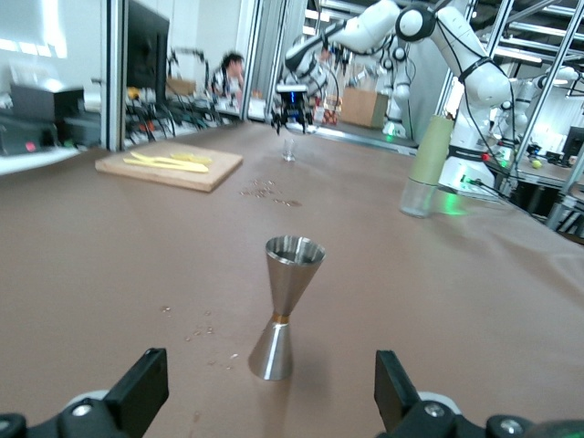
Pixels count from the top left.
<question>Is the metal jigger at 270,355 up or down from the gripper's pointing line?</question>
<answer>down</answer>
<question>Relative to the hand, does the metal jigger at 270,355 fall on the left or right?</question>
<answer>left</answer>
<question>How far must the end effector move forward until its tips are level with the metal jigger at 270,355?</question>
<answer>131 mm</answer>
